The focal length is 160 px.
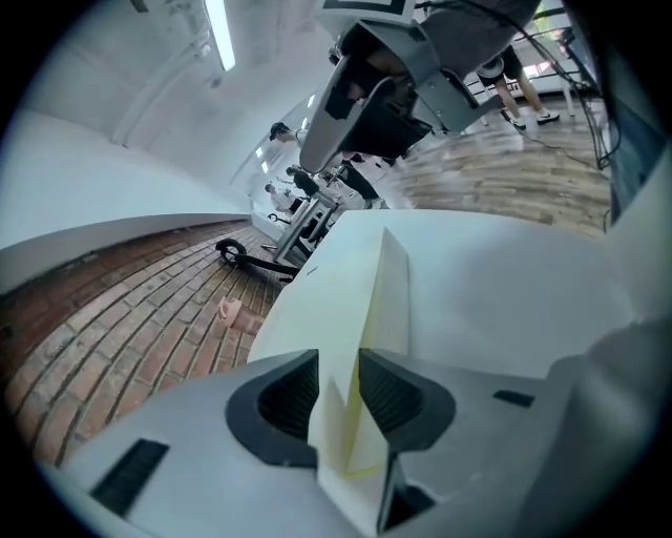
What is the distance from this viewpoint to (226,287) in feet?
2.293

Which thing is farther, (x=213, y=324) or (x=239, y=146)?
(x=239, y=146)

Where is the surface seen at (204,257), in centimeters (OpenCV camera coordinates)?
(-78.2, -6.3, 75.3)

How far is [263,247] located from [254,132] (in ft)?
7.515

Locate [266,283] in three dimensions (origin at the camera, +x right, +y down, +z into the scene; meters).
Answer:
(-0.513, 0.103, 1.058)

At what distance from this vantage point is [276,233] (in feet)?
9.243

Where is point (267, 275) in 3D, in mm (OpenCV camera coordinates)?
(-560, 56, 1174)

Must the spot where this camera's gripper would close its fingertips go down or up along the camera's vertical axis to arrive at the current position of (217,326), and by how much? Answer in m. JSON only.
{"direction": "down", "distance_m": 0.155}

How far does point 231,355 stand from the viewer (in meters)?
0.410

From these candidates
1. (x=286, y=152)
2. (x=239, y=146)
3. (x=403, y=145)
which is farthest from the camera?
(x=286, y=152)

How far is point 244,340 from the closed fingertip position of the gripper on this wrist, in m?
0.570

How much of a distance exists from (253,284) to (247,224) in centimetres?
194.2

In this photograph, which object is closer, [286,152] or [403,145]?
[403,145]

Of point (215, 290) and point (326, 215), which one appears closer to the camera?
point (215, 290)

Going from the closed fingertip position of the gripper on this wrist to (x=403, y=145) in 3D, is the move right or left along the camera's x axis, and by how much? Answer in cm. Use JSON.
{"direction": "right", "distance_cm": 5.4}

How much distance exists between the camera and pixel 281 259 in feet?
5.490

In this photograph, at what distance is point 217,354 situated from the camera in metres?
0.377

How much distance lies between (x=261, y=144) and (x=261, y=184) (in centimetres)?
114.1

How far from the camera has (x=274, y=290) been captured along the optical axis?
1.047 metres

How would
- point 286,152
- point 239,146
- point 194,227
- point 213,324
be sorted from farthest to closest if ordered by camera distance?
point 286,152 → point 239,146 → point 194,227 → point 213,324

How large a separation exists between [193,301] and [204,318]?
0.319 feet

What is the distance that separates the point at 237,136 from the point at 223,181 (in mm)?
872

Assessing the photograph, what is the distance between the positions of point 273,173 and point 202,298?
392.8 cm

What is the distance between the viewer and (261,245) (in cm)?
183.4

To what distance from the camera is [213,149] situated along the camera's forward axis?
1.935 metres

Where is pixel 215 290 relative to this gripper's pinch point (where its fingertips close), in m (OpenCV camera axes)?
(-0.578, 0.048, 0.510)

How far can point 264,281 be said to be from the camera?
3.494 feet
